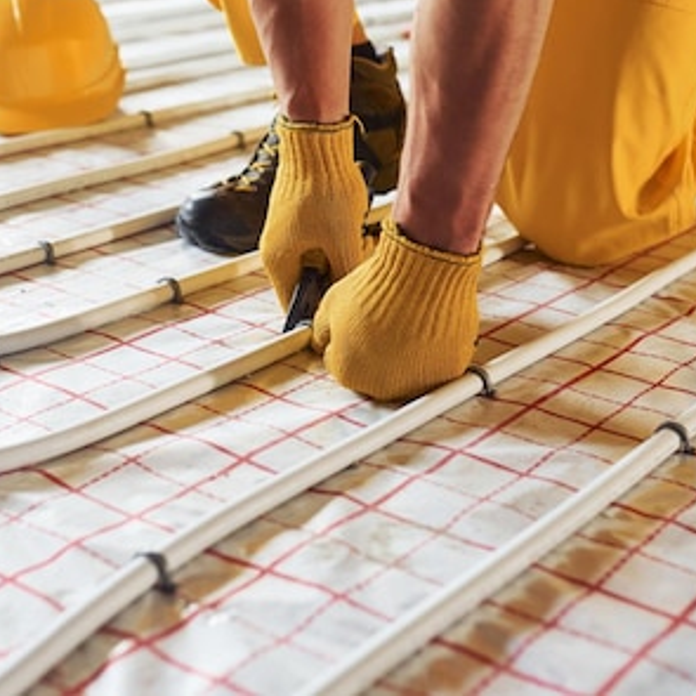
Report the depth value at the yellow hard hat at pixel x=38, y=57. 117.2 inches
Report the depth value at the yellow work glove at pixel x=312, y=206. 89.4 inches
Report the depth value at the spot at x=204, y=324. 92.5 inches
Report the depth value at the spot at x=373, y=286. 84.3 inches
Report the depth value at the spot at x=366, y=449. 81.1 inches
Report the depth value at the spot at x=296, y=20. 89.5 inches
